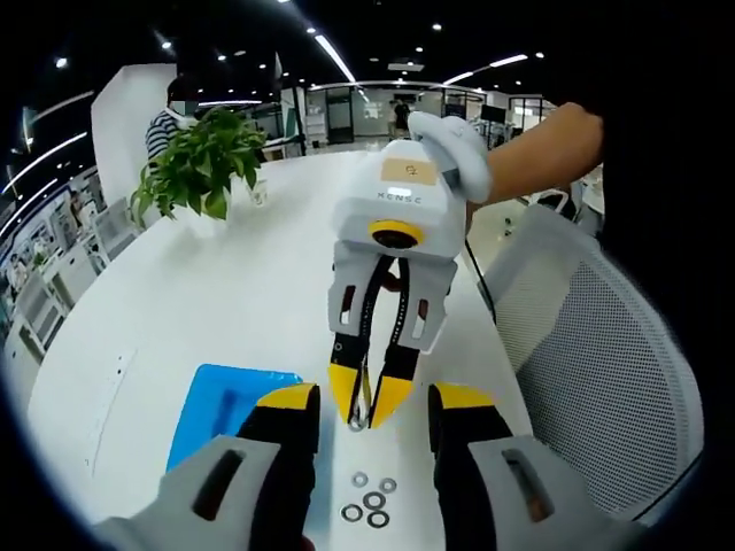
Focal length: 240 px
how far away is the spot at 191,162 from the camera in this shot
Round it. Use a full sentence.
The camera is separated from the spot at 191,162 by 38 centimeters.
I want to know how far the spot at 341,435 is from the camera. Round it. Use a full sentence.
The spot at 341,435 lies at roughly 20 centimeters from the camera.
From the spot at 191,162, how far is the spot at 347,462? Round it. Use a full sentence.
The spot at 191,162 and the spot at 347,462 sit about 60 centimeters from each other.
